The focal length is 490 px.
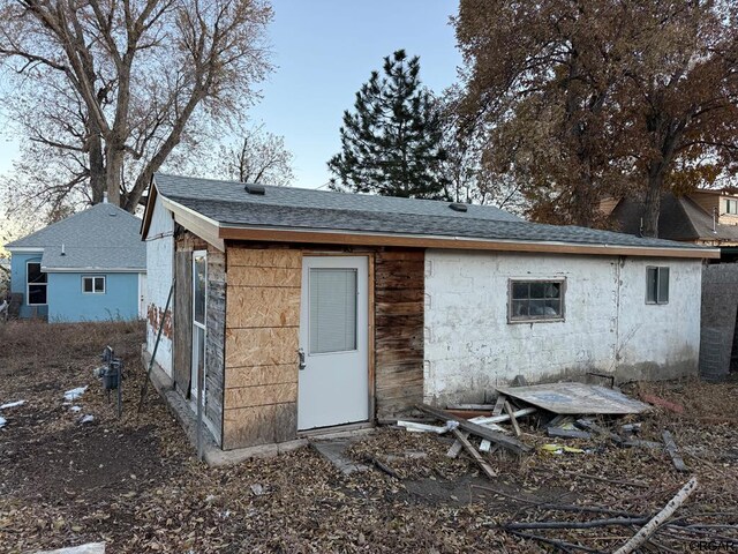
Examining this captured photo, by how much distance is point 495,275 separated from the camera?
7.11 meters

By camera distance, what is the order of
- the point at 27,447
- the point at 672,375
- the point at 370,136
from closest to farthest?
the point at 27,447 → the point at 672,375 → the point at 370,136

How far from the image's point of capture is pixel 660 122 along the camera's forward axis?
60.5 ft

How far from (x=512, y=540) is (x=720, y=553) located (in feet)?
4.67

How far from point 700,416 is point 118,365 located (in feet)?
27.5

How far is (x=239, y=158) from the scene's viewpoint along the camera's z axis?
32000 mm

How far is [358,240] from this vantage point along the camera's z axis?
563 cm

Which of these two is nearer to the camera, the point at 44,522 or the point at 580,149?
the point at 44,522

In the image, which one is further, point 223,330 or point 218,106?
point 218,106

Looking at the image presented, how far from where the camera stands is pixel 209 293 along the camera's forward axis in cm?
579

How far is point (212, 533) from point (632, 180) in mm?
18579

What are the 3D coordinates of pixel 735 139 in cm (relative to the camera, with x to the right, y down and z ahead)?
(1390, -523, 1842)

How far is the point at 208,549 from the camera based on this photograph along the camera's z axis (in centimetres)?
359

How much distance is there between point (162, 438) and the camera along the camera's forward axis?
6.14 metres

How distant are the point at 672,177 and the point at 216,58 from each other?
23.1 meters

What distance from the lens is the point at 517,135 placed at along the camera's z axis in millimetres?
15547

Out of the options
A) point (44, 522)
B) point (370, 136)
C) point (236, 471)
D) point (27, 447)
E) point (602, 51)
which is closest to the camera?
point (44, 522)

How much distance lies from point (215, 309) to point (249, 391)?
1.03 meters

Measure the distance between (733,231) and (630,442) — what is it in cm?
2891

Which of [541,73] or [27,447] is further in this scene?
[541,73]

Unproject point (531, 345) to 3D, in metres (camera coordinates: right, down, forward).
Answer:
(2.48, 1.05, 7.44)

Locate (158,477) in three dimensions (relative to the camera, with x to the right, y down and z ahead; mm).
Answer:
(-2139, 2034, 4934)

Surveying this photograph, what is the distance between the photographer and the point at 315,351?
19.0 feet
